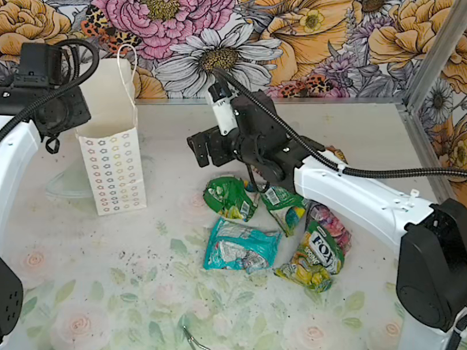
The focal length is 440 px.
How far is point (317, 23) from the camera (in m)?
1.089
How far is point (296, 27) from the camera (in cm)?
109.4
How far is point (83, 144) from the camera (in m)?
0.808
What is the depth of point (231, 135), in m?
0.787
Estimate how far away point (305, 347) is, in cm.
82.7
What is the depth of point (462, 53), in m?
1.067
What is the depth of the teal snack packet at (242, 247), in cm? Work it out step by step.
Physical size ≈ 9.7 cm
Edges: (237, 270), (248, 224)
Size in the image = √((248 - 237)² + (270 - 224)²) = 47 px
Distance = focal length · physical size / size in the image = 440 · 9.7 / 47 = 90.8 cm
